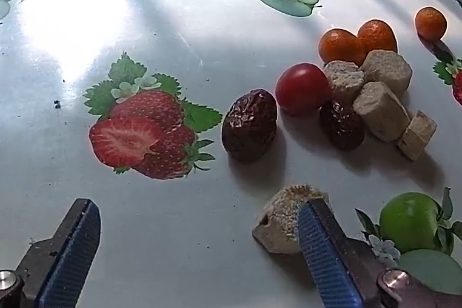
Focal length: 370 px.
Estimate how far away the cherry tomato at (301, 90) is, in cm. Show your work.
Actual size ≈ 2.8 cm
Opposite edges: (290, 67), (312, 111)
Apparent size = √((312 − 290)² + (111 − 67)²) = 49 px
Distance from the camera = focal length × actual size / apparent size = 370 × 2.8 / 49 = 21.1 cm
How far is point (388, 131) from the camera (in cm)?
19.9
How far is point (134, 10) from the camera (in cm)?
27.8
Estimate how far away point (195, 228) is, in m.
0.17
